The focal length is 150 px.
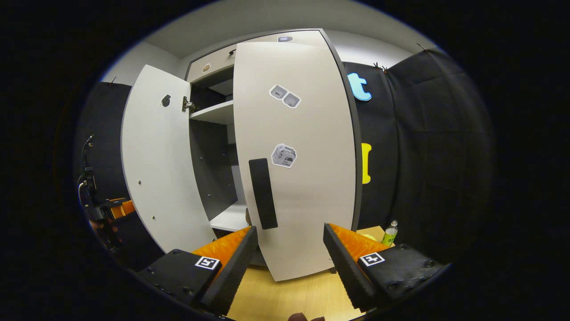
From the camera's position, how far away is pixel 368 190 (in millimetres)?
994

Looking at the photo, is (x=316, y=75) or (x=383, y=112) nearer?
(x=316, y=75)

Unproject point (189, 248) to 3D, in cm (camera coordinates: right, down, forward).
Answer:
(-30.9, 30.3, 29.9)

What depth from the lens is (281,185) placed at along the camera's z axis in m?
0.320

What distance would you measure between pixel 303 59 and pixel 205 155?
1.643ft

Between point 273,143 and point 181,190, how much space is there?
12.94 inches

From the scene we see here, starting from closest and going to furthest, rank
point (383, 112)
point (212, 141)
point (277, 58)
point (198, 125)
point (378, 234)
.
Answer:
point (277, 58) < point (198, 125) < point (212, 141) < point (378, 234) < point (383, 112)

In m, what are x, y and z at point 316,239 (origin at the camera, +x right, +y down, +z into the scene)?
(0.087, 0.244, 0.350)

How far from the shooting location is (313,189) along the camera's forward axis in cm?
32.5

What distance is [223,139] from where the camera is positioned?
0.631 meters

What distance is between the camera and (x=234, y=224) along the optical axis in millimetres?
453

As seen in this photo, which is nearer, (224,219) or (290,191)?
(290,191)

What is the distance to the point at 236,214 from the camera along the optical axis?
536mm

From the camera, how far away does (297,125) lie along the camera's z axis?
0.303 m

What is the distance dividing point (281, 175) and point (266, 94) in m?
0.213

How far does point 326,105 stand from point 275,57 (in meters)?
0.203

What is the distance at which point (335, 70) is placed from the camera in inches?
11.24

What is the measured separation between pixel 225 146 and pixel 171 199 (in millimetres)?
407

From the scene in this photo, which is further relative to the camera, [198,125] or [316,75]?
[198,125]

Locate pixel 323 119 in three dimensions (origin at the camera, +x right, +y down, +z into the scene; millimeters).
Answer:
(83, -115, 304)

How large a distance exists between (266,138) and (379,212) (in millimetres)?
1260

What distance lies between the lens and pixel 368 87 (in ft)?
2.851

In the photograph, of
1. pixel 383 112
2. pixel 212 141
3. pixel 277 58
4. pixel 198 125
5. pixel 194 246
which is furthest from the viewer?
pixel 383 112
